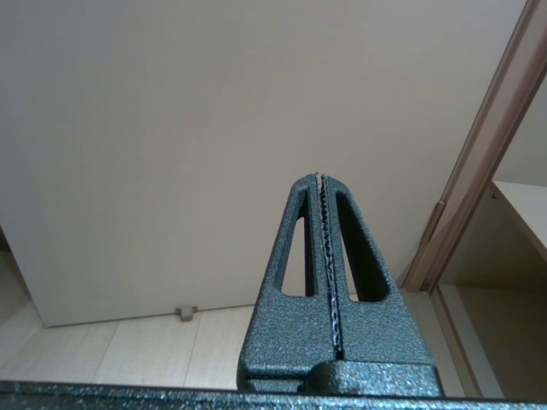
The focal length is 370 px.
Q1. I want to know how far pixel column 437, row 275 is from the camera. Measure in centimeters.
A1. 96.6cm

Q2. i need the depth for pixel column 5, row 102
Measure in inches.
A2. 21.4in

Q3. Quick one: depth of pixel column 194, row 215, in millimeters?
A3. 729mm

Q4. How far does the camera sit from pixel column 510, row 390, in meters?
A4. 0.756m

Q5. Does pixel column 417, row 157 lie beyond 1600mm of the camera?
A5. no

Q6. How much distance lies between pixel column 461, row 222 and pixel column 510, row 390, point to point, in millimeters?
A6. 372mm

